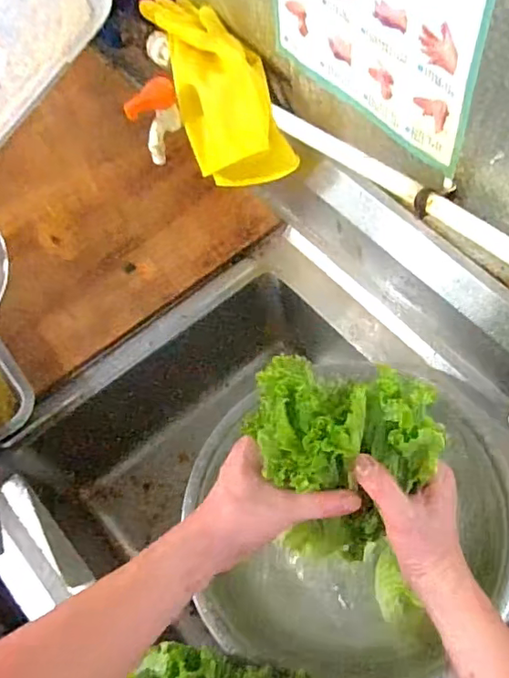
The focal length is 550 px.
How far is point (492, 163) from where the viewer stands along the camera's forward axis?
0.491m

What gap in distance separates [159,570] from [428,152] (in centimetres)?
46.0

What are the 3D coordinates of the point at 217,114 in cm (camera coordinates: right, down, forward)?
(-3.7, -25.4, 66.2)

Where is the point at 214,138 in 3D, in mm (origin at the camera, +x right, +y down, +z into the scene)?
(-41, -230, 673)

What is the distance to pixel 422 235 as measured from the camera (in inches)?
24.84

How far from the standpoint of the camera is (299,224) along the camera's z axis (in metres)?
0.802

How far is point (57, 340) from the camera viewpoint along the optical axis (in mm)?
738

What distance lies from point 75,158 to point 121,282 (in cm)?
22.2

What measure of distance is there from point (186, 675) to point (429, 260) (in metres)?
0.484

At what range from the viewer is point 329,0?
0.543 m

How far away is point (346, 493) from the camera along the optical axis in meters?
0.435

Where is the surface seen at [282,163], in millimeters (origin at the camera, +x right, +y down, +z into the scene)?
(38, -209, 684)

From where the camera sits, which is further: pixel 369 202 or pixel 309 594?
pixel 369 202

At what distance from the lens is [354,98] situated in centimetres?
60.3

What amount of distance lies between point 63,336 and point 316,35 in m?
0.459

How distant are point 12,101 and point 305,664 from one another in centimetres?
75.2

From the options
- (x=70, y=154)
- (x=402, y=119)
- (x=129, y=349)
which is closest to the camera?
(x=402, y=119)

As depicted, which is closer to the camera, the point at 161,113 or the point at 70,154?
the point at 161,113

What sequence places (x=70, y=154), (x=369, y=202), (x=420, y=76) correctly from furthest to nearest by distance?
(x=70, y=154) > (x=369, y=202) > (x=420, y=76)

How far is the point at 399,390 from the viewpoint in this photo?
0.437 metres

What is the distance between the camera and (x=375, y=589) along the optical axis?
57.1 centimetres

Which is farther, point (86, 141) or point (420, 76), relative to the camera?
point (86, 141)

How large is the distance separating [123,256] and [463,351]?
1.541 feet
